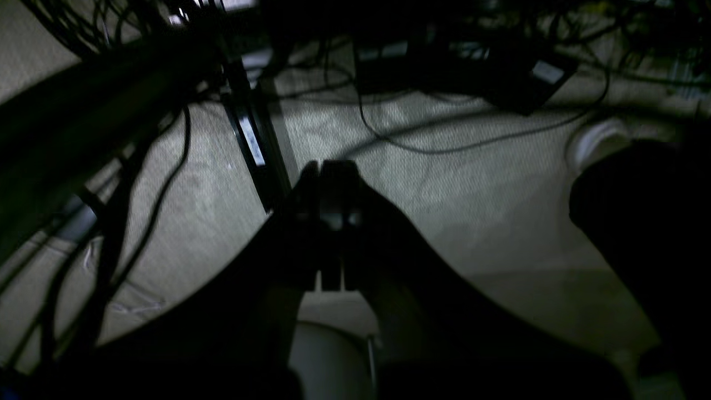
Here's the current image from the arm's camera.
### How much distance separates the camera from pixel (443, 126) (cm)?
52.9 centimeters

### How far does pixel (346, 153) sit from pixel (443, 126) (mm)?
176 millimeters

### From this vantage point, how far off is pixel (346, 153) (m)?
0.560 meters

